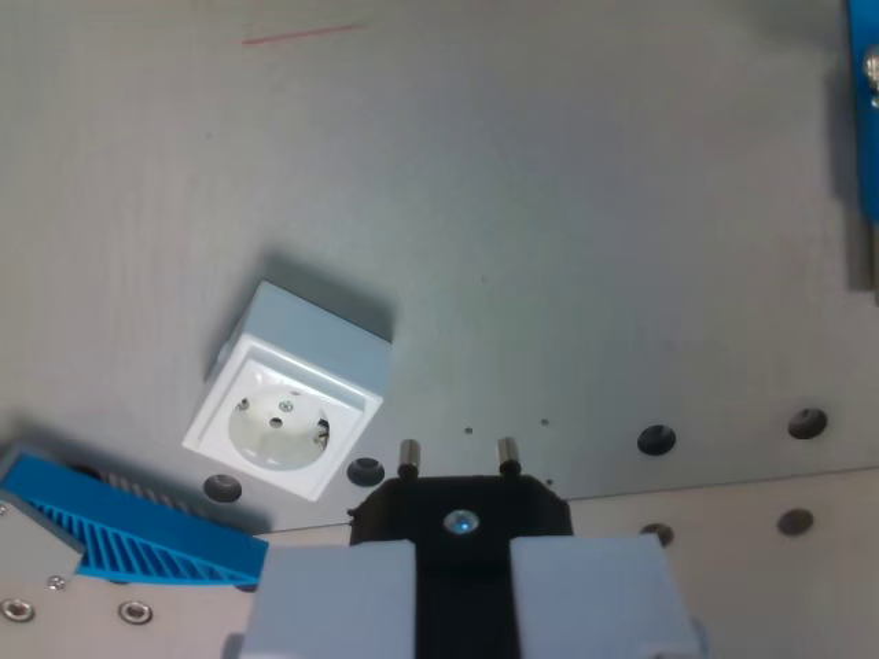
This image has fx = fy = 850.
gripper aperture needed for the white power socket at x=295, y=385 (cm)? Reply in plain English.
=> 6.2 cm
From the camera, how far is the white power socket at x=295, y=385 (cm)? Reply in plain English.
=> Looks like 31.9 cm.
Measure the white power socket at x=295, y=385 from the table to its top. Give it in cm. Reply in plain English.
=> I'd say 5.0 cm.
